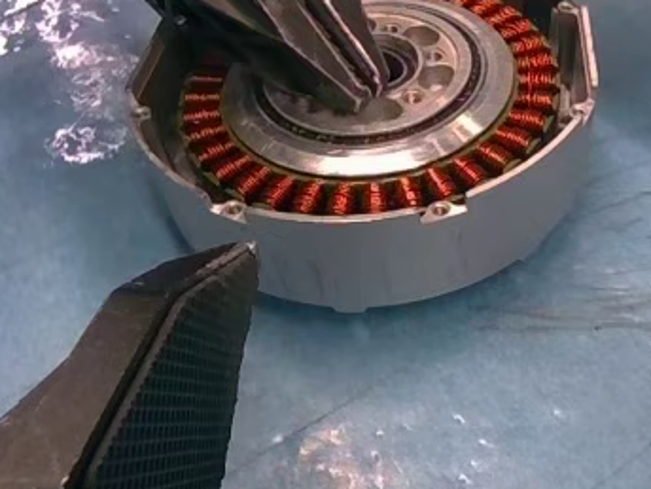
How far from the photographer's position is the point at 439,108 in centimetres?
14.3

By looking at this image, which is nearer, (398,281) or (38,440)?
(38,440)

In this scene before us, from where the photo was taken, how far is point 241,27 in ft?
0.457

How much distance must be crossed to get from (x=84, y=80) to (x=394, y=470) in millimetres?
141

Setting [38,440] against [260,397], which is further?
[260,397]

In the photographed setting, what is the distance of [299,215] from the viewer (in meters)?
0.123

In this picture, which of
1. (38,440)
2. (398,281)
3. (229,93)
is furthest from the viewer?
(229,93)

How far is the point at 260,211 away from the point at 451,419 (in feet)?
0.166

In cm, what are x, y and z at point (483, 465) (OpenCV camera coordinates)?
(2.7, 3.8, 13.0)

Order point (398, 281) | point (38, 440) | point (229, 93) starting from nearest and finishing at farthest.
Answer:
1. point (38, 440)
2. point (398, 281)
3. point (229, 93)

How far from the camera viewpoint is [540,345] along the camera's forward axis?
0.140m

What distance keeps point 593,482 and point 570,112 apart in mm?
70

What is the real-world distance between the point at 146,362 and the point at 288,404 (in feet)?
0.239

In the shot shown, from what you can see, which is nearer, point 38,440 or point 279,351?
point 38,440

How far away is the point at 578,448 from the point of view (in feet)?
0.418

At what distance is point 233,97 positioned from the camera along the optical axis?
156 millimetres

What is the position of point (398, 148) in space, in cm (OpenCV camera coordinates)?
(1.4, -1.8, 13.9)

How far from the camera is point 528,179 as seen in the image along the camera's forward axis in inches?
4.91

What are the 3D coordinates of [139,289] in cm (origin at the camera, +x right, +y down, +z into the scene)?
(-2.0, 0.5, 8.5)

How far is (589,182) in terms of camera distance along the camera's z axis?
161mm

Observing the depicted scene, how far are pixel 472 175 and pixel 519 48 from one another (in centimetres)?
4.0

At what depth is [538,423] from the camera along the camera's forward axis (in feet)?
0.432
